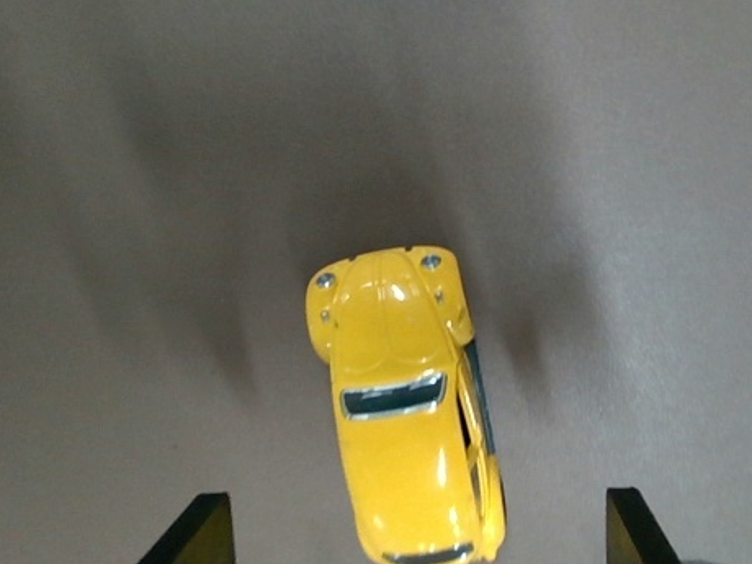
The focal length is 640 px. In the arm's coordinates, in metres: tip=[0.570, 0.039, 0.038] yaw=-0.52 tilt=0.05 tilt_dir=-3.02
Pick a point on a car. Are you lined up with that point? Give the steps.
Car: pixel (404, 412)
Spot straight below the gripper: (422, 495)
Gap right in the picture ≈ -0.003 m
Gap up in the picture ≈ 0.022 m
Picture right, in the arm's axes = (cos(yaw), sin(yaw)) = (cos(-0.52), sin(-0.52)) = (0.868, -0.497)
Picture up, in the arm's axes = (-sin(yaw), cos(yaw)) = (0.497, 0.868)
Move = gap right · picture right + gap up · picture up = -0.003 · (0.868, -0.497) + 0.022 · (0.497, 0.868) = (0.008, 0.021) m
Goal = tip + move = (0.570, 0.039) + (0.008, 0.021) = (0.578, 0.060) m
Length of the move = √(0.008² + 0.021²) = 0.022 m
Lined up (within 0.02 m)? 0.022 ≥ 0.02, so no
